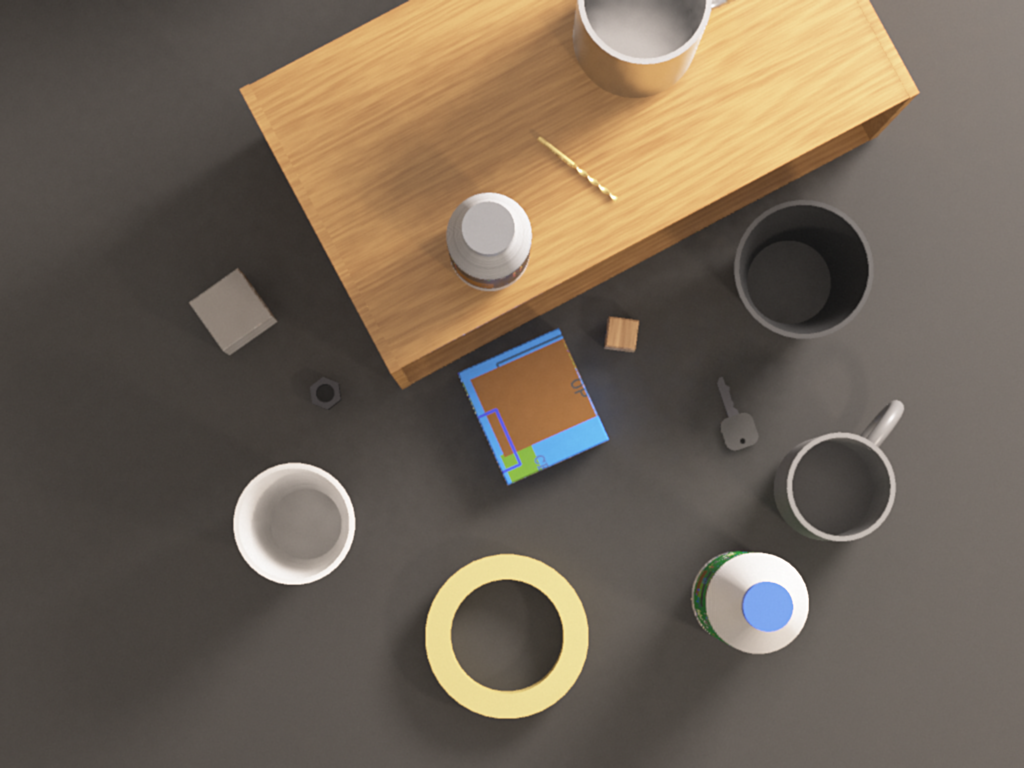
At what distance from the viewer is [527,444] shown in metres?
1.617

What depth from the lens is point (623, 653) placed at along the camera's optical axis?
163.8 centimetres

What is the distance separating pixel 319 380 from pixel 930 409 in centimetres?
41.3

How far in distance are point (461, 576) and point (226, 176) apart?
0.315 metres

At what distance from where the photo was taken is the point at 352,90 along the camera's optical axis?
1490mm

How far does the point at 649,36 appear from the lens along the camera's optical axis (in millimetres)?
1488

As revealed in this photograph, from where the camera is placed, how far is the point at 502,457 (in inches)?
63.63

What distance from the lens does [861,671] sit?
1.637 m

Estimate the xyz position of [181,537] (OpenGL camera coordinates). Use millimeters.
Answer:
(-223, -103, -1641)

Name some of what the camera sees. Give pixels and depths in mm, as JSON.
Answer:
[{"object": "bottle", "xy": [750, 601], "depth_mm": 1447}]

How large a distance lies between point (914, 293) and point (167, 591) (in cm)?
54.3

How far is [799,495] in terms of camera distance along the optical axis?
1640 millimetres

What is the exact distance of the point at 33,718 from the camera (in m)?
1.634

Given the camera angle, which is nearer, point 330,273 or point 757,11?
point 757,11

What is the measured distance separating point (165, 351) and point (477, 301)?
272 mm

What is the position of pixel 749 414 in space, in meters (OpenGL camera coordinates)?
(0.160, -0.021, -1.644)

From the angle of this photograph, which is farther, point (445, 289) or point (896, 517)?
point (896, 517)
